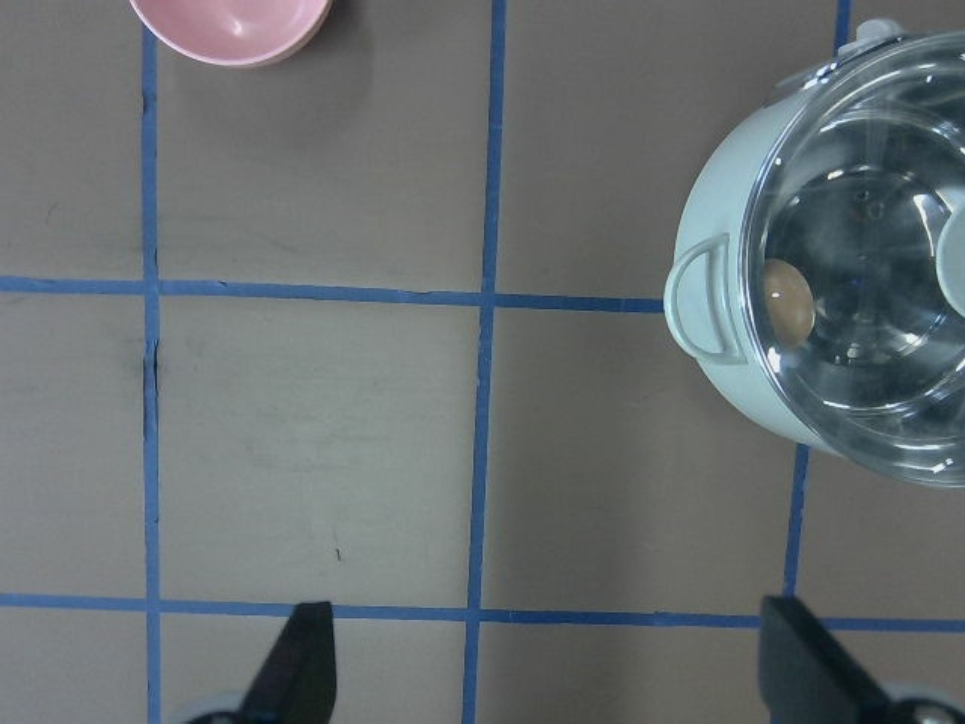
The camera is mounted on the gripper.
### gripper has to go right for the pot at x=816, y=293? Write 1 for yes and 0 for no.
1

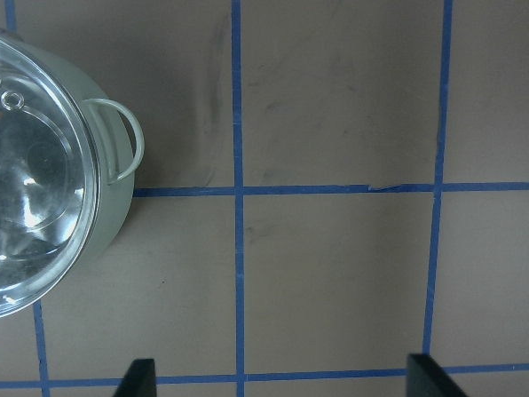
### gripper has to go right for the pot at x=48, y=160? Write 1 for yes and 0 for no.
0

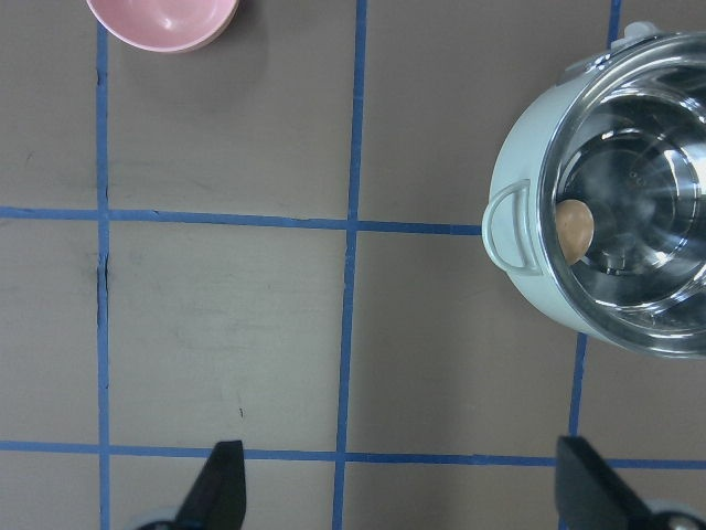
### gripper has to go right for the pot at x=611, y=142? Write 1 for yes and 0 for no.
1

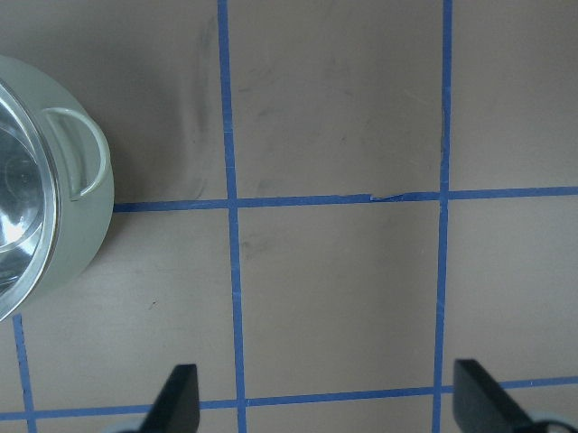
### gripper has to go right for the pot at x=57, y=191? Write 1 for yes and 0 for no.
0

